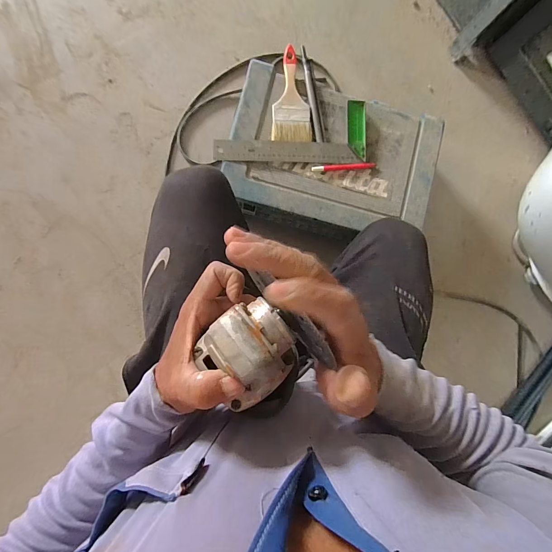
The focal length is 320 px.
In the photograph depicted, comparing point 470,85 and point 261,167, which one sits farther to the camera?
point 470,85

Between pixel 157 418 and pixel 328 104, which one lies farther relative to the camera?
pixel 328 104

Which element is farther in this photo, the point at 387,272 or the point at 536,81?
the point at 536,81

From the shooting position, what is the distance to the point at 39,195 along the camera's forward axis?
68.2 centimetres

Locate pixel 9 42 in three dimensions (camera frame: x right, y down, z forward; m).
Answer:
(-0.592, -0.517, 0.702)

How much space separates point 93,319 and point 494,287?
0.942 m

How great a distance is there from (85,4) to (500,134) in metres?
1.028

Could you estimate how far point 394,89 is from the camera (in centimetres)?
78.9

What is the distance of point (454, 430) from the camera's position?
11.42 inches

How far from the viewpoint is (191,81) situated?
736 mm

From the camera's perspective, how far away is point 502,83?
0.788m

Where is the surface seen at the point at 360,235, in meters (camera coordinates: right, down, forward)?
(0.159, -0.077, 0.598)

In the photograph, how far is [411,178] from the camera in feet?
2.147

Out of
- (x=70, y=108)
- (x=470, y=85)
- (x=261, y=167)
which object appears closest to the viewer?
(x=261, y=167)

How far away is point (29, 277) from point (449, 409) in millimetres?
782

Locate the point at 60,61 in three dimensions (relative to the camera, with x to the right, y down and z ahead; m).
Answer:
(-0.484, -0.482, 0.710)

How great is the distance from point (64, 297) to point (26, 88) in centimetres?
47.1

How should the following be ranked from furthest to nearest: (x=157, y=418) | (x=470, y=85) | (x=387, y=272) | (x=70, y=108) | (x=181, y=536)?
(x=470, y=85)
(x=70, y=108)
(x=387, y=272)
(x=157, y=418)
(x=181, y=536)

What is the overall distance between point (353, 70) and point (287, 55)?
239mm

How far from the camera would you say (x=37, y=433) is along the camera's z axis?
0.634 metres

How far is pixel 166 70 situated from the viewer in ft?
2.412

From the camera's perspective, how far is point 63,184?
686 millimetres

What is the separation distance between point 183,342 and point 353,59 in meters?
0.834
